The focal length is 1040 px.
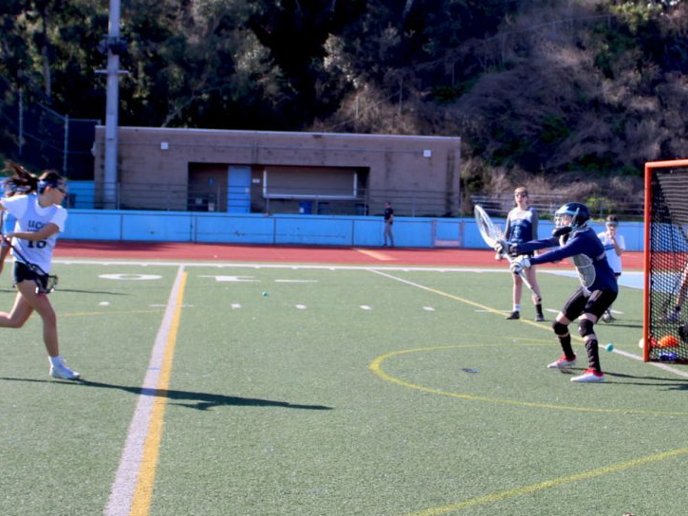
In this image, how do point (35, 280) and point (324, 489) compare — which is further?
point (35, 280)

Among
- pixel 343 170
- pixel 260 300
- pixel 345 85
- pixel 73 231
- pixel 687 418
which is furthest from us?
pixel 345 85

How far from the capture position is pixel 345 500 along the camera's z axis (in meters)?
5.76

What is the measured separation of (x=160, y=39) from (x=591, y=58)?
24038 millimetres

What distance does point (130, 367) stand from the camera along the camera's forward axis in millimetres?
10108

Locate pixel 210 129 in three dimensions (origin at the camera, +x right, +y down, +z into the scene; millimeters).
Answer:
(-6273, -6045, 49553)

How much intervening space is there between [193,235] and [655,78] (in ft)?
104

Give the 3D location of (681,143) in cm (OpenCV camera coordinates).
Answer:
(1821, -617, 5554)

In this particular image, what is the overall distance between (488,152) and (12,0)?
25.1 meters

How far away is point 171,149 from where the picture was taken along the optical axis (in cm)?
4572

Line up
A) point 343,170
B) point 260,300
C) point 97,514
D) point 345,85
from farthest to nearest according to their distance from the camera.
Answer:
point 345,85
point 343,170
point 260,300
point 97,514

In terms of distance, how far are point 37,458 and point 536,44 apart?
56426mm

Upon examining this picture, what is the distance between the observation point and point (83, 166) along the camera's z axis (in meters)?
50.1

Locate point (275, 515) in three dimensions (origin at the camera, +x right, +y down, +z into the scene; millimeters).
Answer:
(-355, 1345, 5468)

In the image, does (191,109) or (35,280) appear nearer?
(35,280)

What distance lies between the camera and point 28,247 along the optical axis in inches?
368

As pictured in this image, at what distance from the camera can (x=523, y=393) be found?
30.0 feet

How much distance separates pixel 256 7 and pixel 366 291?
4122cm

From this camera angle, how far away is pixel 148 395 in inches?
342

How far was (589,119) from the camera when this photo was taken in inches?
2224

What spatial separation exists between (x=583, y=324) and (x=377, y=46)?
50150 mm

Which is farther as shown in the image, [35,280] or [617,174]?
[617,174]

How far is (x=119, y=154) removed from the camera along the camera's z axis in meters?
45.7
